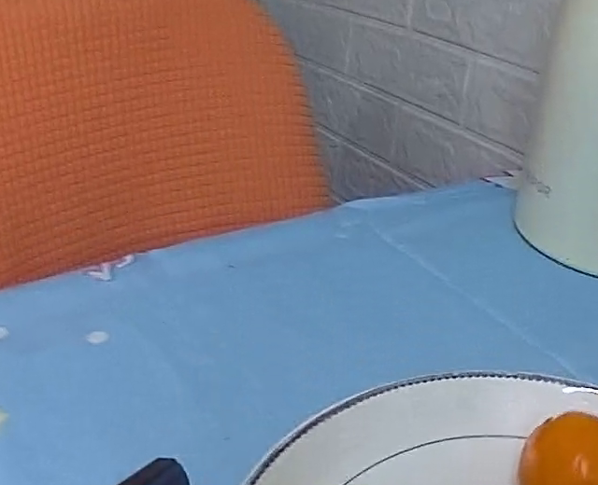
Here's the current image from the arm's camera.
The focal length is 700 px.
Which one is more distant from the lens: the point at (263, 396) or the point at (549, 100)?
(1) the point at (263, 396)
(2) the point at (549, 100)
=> 2
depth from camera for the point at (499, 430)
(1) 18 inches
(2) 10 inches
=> 2
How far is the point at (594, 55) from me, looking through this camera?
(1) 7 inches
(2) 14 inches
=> 2
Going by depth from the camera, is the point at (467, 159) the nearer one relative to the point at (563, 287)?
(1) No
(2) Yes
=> 1
